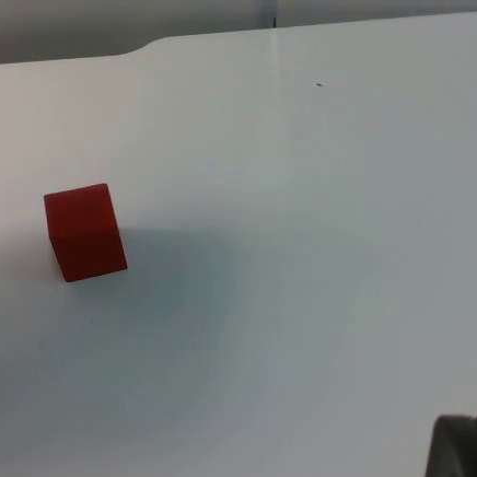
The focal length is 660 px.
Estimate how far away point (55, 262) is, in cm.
52.6
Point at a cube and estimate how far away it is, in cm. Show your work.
Position in the image: (84, 231)
Edges: (73, 190), (94, 276)
Apparent size = √((94 - 73)² + (276 - 190)²) = 89 px
Real size ≈ 6.7 cm
Depth = focal length × real size / apparent size = 660 × 6.7 / 89 = 49.7 cm
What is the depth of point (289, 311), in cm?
48.0
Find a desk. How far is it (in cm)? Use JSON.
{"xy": [334, 220], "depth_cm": 54.2}
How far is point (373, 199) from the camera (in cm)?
55.7
